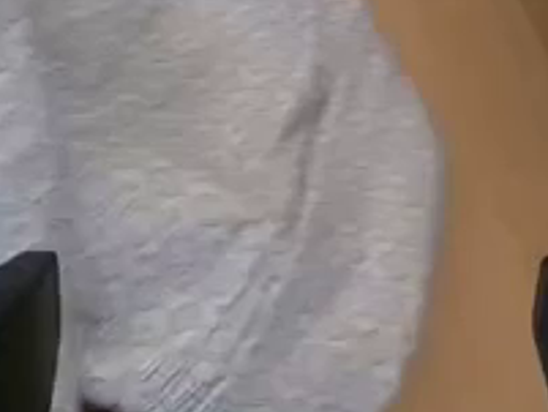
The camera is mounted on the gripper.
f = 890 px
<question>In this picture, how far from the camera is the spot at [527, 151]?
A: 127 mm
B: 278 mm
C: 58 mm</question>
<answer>B</answer>
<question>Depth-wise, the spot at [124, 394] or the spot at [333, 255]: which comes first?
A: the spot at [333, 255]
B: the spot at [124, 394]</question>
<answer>B</answer>
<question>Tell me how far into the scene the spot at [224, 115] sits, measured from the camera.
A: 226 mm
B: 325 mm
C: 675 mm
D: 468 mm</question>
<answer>A</answer>
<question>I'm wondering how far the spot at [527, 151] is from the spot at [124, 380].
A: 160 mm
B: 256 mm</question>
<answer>A</answer>
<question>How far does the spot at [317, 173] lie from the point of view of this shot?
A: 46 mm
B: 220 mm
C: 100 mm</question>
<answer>B</answer>
